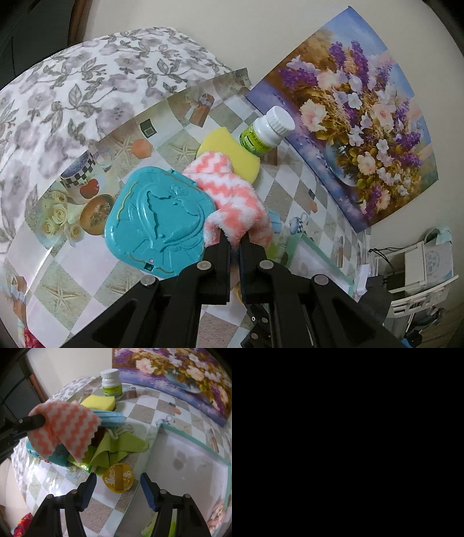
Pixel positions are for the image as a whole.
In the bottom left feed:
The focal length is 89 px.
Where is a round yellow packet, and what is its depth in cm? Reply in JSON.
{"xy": [118, 481], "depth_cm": 14.2}
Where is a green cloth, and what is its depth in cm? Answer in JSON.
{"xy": [115, 449], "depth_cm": 17.0}
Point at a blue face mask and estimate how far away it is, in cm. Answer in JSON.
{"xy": [111, 418], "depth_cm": 14.7}
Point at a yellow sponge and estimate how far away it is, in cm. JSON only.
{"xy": [98, 403], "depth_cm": 21.6}
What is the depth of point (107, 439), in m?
0.146
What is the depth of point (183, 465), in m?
0.150
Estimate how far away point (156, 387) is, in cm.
27.3
